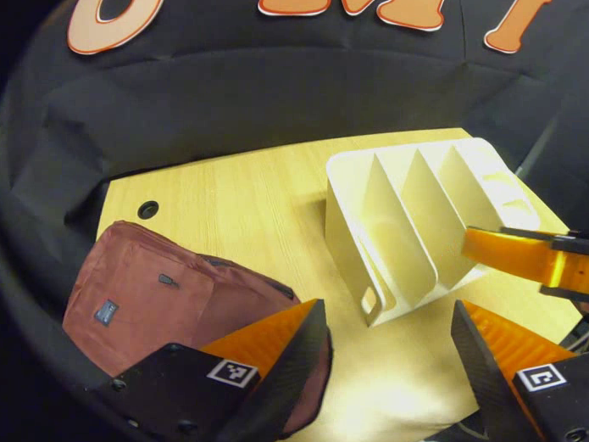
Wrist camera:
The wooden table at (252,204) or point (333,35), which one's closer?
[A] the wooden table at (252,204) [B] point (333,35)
B
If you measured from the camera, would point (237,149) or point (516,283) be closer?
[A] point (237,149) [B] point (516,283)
B
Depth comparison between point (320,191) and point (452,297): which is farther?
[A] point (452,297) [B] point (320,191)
B
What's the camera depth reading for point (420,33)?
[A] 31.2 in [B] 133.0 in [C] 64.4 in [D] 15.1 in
D
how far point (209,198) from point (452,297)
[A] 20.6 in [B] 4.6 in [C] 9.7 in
A
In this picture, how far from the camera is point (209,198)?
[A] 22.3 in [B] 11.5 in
A
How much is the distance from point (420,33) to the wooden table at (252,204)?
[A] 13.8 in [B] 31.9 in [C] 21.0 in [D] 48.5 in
C
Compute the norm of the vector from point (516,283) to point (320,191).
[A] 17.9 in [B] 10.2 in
A
